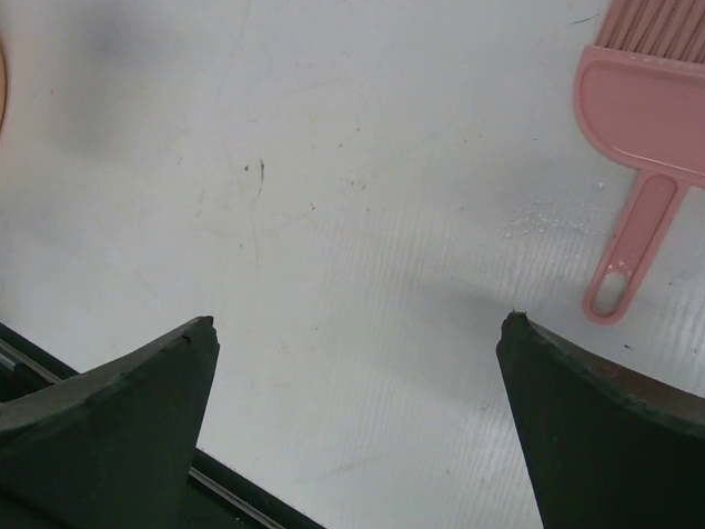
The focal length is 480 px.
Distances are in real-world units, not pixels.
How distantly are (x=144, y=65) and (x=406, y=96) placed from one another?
0.895ft

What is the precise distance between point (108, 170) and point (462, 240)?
0.36 meters

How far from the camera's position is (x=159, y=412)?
10.7 cm

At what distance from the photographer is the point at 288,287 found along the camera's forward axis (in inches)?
13.85

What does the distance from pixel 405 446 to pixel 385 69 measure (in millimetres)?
244

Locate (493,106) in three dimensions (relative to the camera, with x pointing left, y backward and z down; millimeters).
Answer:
(-82, -278, -92)

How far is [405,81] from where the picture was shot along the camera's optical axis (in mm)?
307

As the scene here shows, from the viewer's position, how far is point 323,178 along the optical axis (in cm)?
33.8

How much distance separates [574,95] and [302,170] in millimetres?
183

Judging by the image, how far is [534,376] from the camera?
0.12 meters

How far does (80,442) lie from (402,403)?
0.807ft

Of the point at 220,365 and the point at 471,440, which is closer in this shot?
the point at 471,440

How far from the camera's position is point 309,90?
1.135 ft

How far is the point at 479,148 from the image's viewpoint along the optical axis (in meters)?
0.28

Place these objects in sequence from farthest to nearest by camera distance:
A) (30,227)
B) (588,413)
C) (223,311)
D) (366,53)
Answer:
(30,227) → (223,311) → (366,53) → (588,413)

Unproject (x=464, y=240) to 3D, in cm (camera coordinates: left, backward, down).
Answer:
(-6.7, -28.5, -1.4)

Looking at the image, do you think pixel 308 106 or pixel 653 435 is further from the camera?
pixel 308 106

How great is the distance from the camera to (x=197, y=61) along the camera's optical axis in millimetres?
406

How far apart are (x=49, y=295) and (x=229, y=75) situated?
1.049 feet

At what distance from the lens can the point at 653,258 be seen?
23.5 centimetres

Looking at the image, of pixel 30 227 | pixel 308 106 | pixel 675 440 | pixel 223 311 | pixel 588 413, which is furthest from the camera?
pixel 30 227

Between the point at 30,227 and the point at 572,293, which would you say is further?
the point at 30,227

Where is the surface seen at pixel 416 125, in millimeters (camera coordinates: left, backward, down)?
(-41, -302, -88)
